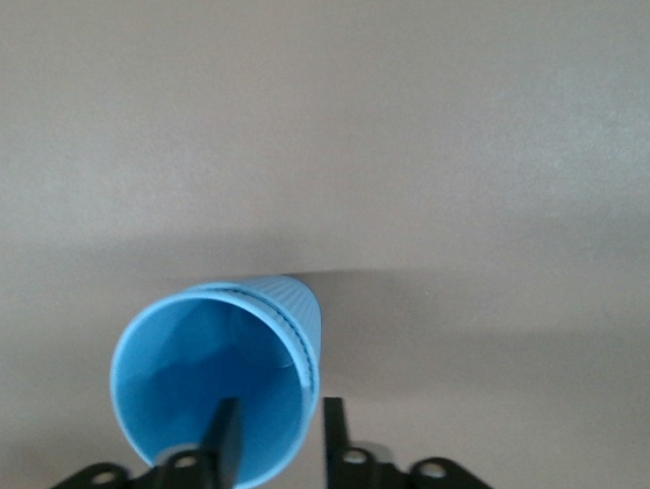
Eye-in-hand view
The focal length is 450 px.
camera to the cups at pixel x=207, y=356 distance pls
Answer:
24.8 cm.
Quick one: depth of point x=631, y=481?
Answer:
Depth: 27.6 cm.
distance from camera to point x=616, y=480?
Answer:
Somewhere near 27.7 cm.
